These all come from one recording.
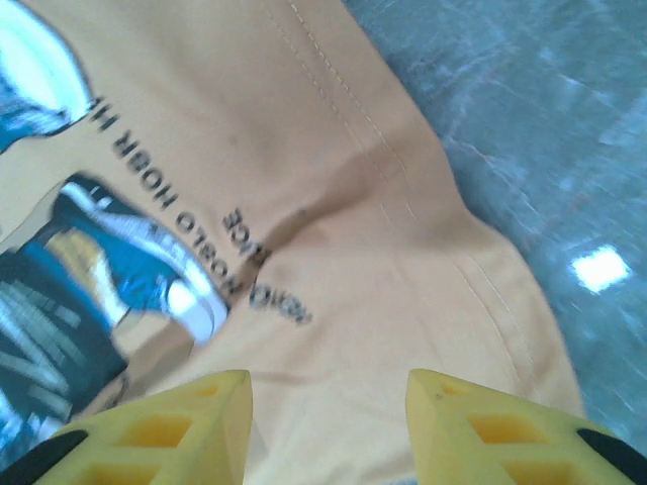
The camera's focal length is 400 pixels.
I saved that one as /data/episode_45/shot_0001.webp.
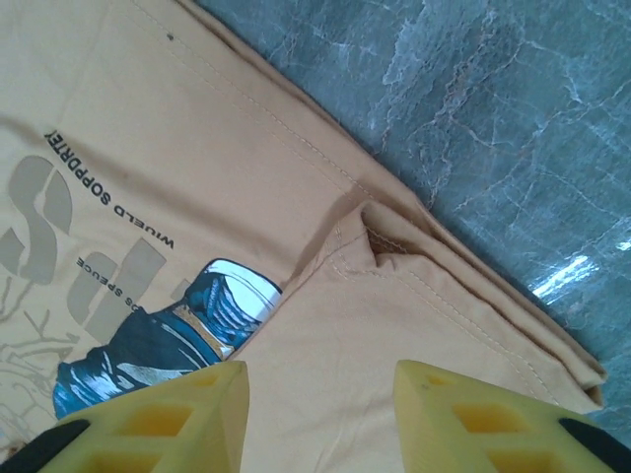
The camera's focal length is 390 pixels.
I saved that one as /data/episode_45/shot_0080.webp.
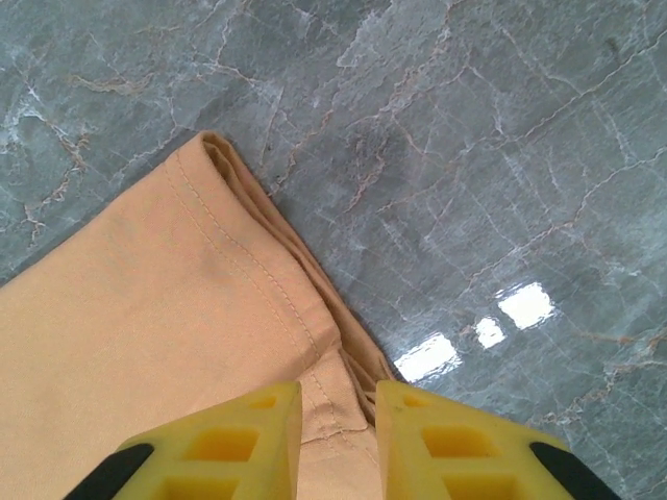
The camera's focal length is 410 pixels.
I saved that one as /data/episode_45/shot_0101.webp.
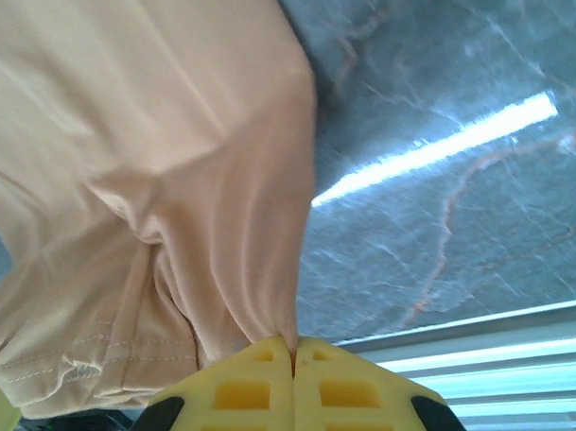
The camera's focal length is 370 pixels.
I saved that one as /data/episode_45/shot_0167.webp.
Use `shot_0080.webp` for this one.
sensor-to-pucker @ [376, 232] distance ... 5.8 inches.
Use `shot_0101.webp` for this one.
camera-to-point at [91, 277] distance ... 6.0 inches.
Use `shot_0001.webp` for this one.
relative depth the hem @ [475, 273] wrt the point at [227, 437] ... 2.1 inches.
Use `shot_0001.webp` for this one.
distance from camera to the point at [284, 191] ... 5.1 inches.
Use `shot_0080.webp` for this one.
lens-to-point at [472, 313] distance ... 6.0 inches.
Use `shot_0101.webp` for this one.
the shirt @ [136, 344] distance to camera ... 6.1 inches.
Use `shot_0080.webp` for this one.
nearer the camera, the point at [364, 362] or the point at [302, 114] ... The point at [302, 114].
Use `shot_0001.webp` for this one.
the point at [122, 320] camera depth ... 6.3 inches.
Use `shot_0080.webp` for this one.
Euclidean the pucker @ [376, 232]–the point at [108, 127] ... 5.2 inches.
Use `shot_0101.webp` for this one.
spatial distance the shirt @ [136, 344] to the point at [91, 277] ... 1.2 inches.
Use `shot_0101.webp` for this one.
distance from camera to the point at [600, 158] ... 5.4 inches.
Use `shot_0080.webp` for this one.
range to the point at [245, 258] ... 7.1 inches.
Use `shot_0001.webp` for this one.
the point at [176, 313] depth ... 6.1 inches.
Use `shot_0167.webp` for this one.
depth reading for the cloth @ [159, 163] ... 6.8 inches.
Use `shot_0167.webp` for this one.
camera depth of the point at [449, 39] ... 4.6 inches.
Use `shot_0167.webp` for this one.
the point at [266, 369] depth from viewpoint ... 2.9 inches.
